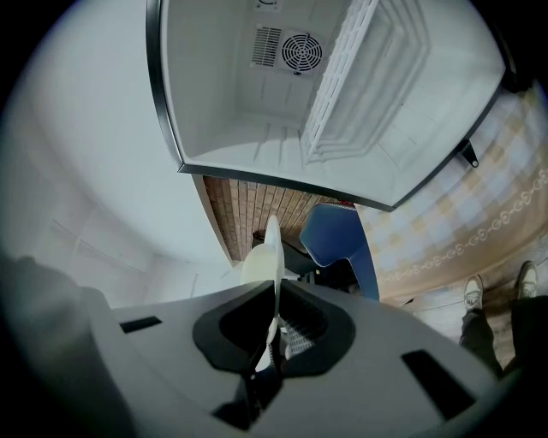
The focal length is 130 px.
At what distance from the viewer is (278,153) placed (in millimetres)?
212

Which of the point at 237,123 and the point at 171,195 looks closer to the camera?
the point at 237,123

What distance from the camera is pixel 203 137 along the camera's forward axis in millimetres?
178

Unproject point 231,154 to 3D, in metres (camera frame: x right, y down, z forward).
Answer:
(-0.071, -0.099, 0.191)

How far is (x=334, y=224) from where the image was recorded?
0.61 meters

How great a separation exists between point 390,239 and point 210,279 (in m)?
2.56

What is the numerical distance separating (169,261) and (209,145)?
2710mm

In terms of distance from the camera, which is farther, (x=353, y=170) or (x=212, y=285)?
(x=212, y=285)

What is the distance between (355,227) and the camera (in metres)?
0.59

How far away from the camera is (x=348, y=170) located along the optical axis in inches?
9.04

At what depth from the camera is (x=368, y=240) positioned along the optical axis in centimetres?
33.6

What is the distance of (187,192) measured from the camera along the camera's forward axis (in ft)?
2.01

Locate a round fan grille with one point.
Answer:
[302,51]

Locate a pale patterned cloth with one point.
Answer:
(479, 214)

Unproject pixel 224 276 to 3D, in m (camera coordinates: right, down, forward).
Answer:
(-0.935, 1.128, 2.164)

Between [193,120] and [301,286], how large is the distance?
0.812ft

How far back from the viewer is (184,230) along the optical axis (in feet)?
3.27

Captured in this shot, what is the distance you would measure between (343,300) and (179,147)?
24.7 centimetres

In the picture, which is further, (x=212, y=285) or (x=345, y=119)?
(x=212, y=285)
